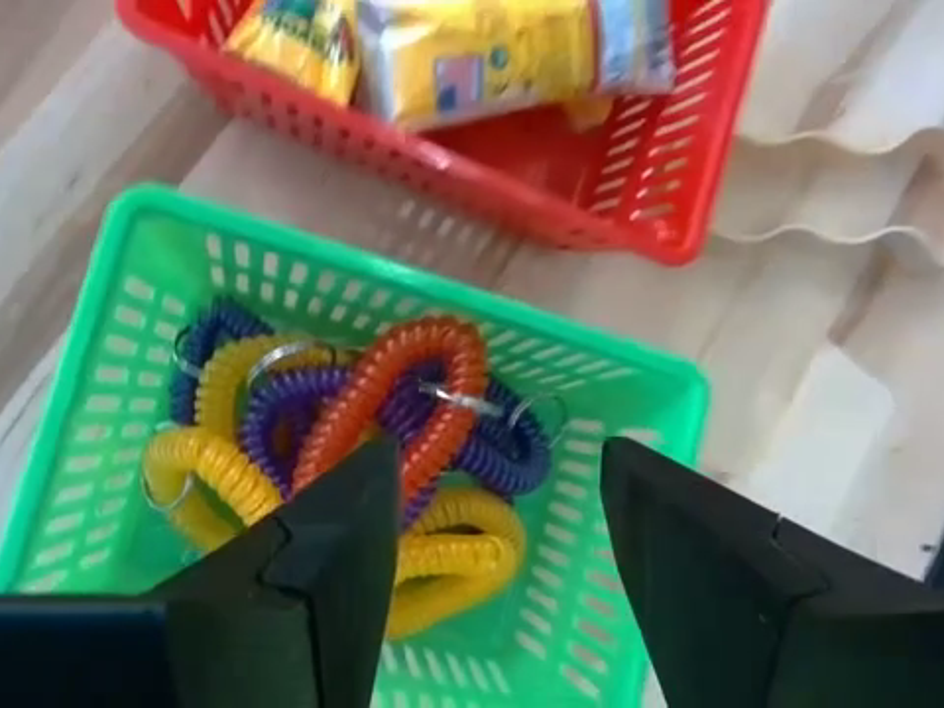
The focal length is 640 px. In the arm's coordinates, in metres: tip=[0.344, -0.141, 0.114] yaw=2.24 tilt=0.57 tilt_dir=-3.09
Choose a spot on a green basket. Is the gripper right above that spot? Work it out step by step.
Green basket: at (130, 374)
Spot straight below the gripper: (414, 458)
Gap right in the image ≈ -0.066 m
Gap up in the image ≈ 0.020 m
Image right, in the arm's axes = (cos(yaw), sin(yaw)) = (cos(2.24), sin(2.24)) = (-0.620, 0.784)
Image up, in the arm's axes = (-sin(yaw), cos(yaw)) = (-0.784, -0.620)
Move = gap right × image right + gap up × image up = -0.066 × (-0.620, 0.784) + 0.020 × (-0.784, -0.620) = (0.025, -0.064) m
New position = tip + move = (0.344, -0.141) + (0.025, -0.064) = (0.369, -0.205) m
Length of the move = √(0.025² + (-0.064)²) = 0.069 m
Lined up (within 0.02 m)? 0.069 ≥ 0.02, so no
